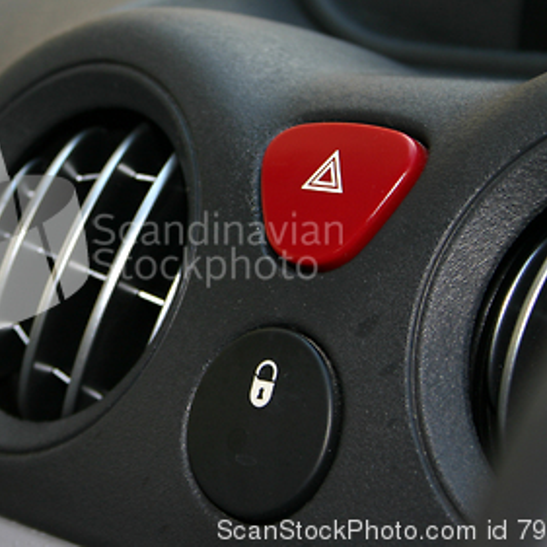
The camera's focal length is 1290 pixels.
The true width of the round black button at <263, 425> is 3.8 centimeters.
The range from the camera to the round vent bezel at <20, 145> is 32.4 centimeters.
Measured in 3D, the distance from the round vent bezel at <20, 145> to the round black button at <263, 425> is 10.6 centimeters.
